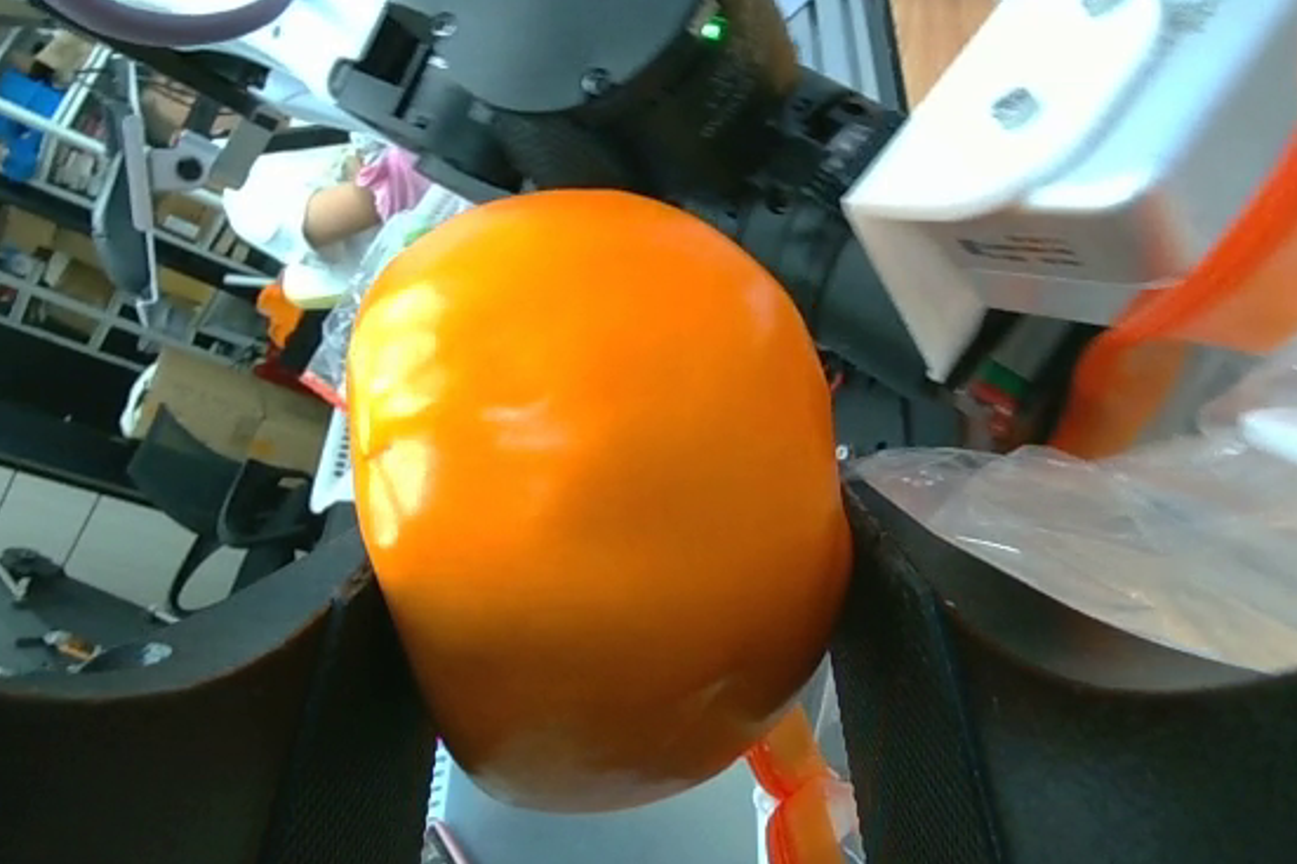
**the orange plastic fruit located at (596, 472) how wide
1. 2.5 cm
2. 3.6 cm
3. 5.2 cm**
3.

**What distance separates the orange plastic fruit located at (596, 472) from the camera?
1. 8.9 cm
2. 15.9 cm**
1.

